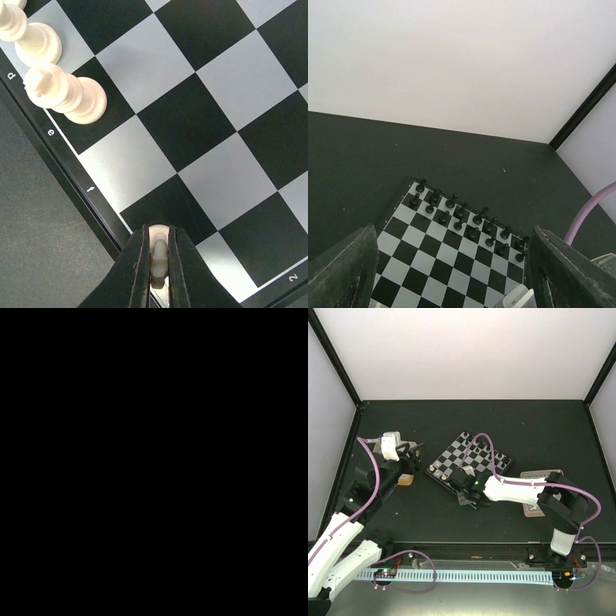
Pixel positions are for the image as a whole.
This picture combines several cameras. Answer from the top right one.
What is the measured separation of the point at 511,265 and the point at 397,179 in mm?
270

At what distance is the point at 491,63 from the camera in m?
0.642

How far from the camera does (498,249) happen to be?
1.499ft

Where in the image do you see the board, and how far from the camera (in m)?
(438, 256), 0.401 m

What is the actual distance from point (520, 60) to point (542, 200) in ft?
1.223

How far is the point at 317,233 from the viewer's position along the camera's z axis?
0.360 meters

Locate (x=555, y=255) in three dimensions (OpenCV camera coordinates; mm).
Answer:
(27, 29, 71)

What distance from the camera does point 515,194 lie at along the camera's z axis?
632 mm

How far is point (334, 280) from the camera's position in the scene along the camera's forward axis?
0.205 feet

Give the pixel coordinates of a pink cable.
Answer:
(601, 194)

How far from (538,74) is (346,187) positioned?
58.0 centimetres

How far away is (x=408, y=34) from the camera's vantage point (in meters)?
0.521

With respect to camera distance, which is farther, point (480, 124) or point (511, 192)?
point (480, 124)

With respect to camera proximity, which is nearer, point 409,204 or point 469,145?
point 409,204

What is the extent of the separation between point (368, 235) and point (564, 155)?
967mm

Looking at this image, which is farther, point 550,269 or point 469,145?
point 469,145

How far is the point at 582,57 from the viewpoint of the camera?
2.407 ft

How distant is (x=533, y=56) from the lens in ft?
2.201

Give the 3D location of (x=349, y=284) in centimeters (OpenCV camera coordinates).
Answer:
(-3.4, 3.9, 7.3)
